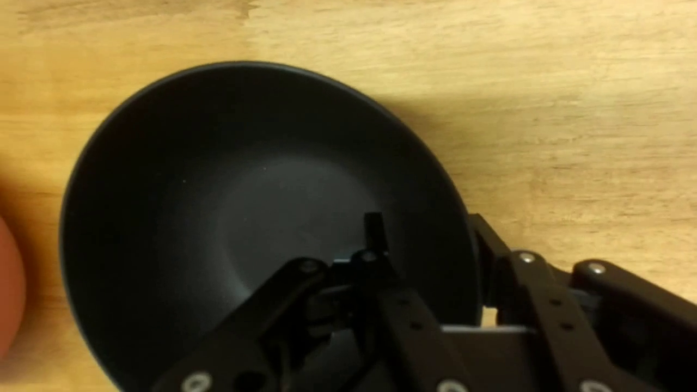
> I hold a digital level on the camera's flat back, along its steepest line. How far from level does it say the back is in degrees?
17
